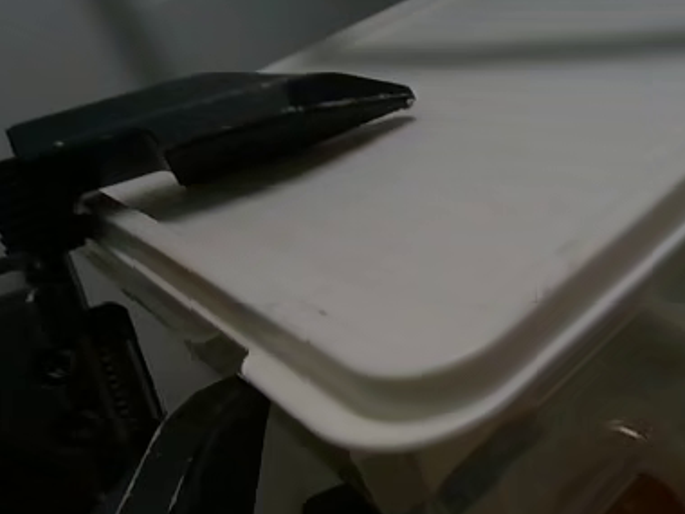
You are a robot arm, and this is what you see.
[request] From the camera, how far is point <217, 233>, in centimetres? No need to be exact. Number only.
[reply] 13
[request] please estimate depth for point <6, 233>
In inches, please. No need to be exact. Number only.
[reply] 6
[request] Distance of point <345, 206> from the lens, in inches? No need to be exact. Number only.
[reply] 5
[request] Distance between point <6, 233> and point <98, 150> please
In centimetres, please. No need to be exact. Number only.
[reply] 2
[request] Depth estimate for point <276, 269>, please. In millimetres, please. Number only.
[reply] 118
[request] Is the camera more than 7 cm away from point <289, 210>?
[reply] Yep
